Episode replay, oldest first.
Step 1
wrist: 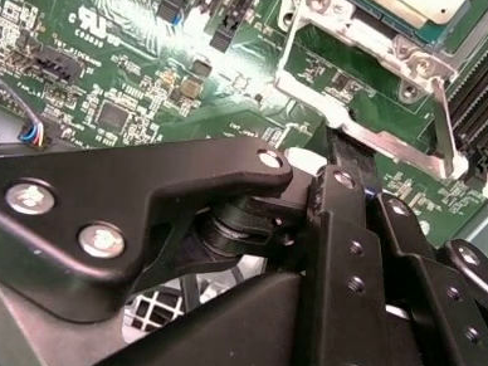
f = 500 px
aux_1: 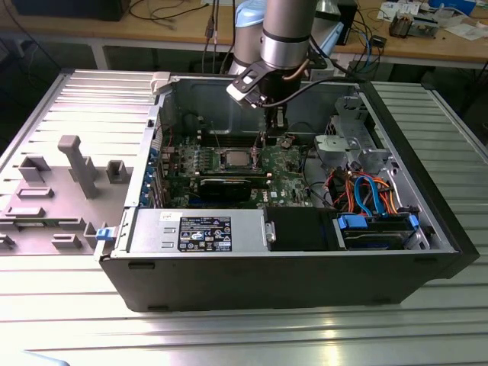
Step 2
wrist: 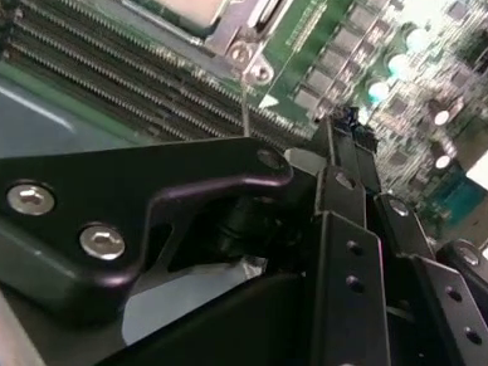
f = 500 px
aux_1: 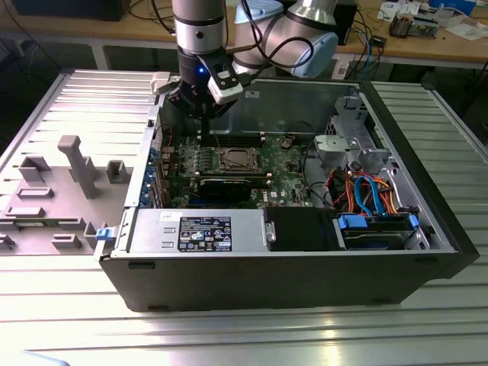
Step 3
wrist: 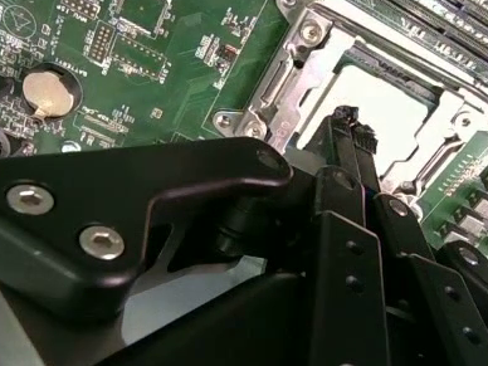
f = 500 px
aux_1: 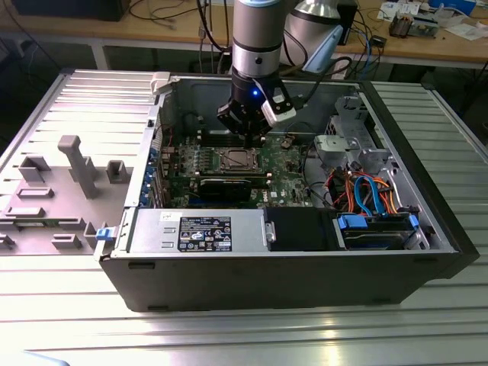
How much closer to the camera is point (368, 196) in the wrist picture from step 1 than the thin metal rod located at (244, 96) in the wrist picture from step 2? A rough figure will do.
4 inches
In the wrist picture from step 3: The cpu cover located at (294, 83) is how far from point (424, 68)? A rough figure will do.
2 inches
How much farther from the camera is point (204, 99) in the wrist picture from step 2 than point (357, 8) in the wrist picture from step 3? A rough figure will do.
2 inches
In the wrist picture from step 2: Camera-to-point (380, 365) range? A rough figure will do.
3 inches
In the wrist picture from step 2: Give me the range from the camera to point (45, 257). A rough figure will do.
3 inches
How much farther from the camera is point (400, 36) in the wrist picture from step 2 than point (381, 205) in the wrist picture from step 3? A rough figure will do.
3 inches
